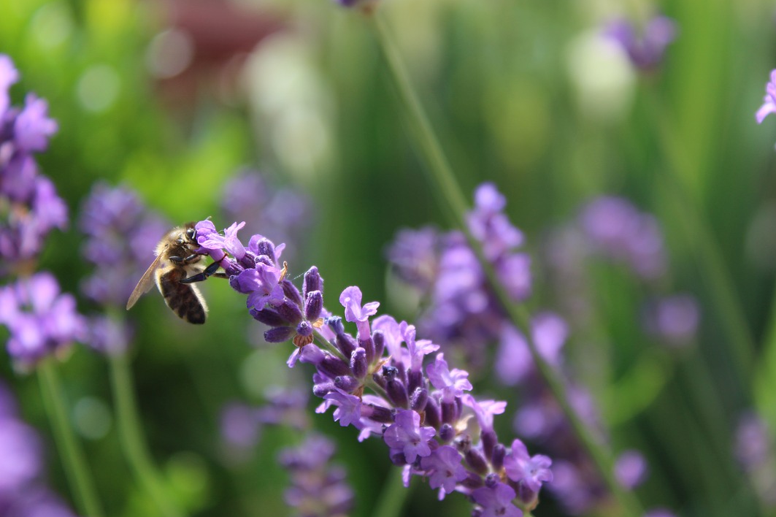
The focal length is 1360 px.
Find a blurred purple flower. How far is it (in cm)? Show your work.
Location: (466, 274)
Endpoints: (460, 349), (482, 184)
Span in pixels = √((482 - 460)² + (349 - 184)²) = 166 px
Real span ≈ 2.8 cm
Distance = focal length × real span / span in pixels = 1360 × 2.8 / 166 = 22.9 cm
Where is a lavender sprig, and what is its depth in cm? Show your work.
Location: (386, 383)
Endpoints: (198, 223), (531, 507)
Span in pixels = √((531 - 198)² + (507 - 223)²) = 438 px
Real span ≈ 5.4 cm
Distance = focal length × real span / span in pixels = 1360 × 5.4 / 438 = 16.8 cm
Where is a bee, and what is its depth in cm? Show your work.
Location: (179, 274)
Endpoints: (179, 226), (179, 315)
Span in pixels = 315 - 226 = 89 px
Real span ≈ 1.4 cm
Distance = focal length × real span / span in pixels = 1360 × 1.4 / 89 = 21.4 cm
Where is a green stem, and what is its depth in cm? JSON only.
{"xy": [513, 309], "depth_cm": 21.2}
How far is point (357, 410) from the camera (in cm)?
16.4
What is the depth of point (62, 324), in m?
0.219
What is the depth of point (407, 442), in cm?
16.3
